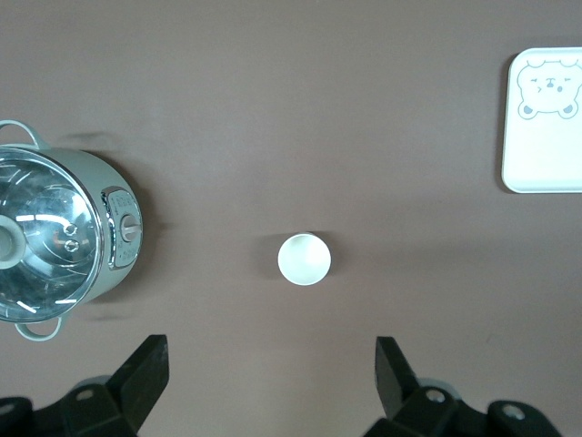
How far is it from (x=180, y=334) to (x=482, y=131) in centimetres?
61.7

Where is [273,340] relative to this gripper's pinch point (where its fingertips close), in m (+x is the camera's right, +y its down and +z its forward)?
(-0.026, 0.148, 0.460)

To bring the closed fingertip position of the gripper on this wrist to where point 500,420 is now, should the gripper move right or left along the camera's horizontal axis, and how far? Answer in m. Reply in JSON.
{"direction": "right", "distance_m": 0.066}

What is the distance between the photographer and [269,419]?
0.645 meters

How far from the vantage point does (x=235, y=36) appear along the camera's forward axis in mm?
556

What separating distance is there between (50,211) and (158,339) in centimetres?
50.9

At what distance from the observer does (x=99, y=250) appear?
1.554 feet

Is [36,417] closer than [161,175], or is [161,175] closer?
[36,417]

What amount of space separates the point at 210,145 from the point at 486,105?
1.477ft

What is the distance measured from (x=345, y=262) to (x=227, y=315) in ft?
0.739

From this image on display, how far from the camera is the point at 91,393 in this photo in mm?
107

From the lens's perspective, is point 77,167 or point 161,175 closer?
point 77,167

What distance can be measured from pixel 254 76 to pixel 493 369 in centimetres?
64.9

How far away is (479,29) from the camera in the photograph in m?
0.543

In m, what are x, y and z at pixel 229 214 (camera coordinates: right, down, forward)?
(-0.108, -0.014, 0.595)

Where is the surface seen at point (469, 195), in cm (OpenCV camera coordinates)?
(29.0, -4.5, 57.9)

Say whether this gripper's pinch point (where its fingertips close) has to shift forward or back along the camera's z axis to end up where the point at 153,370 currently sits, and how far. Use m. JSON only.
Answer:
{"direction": "back", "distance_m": 0.027}

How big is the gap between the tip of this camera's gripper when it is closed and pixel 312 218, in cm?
43.5

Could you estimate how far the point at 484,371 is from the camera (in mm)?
620

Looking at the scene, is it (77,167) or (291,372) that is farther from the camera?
(291,372)

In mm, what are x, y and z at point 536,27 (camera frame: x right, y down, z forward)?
(374, -301, 541)

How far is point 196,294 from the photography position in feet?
2.022

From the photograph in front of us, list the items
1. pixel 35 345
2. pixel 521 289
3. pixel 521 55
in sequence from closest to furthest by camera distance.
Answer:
pixel 521 55 < pixel 521 289 < pixel 35 345

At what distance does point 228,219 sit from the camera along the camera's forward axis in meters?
0.596

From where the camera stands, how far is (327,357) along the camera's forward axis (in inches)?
24.60

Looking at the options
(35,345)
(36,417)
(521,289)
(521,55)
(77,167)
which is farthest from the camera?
(35,345)

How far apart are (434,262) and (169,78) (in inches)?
20.99
